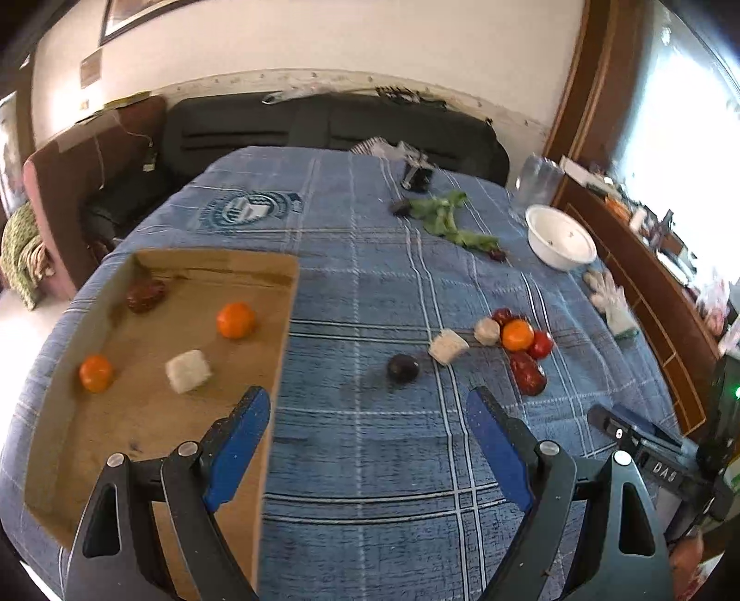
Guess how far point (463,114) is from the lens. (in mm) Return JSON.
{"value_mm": 1112}
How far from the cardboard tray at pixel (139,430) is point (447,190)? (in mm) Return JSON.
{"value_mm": 621}
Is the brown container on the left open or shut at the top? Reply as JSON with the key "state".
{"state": "open"}
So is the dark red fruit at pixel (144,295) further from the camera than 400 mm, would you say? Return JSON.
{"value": false}
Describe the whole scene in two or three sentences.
A robot's black and blue grippers reach over a surface covered with a blue patterned cloth in a room lit by a window on the right. Small orange, dark red and pale items lie on the cloth and in a shallow brown container, with some green leaves and a white bowl further back. A black sofa stands against the wall behind.
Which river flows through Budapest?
The Danube
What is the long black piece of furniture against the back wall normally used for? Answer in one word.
Sitting
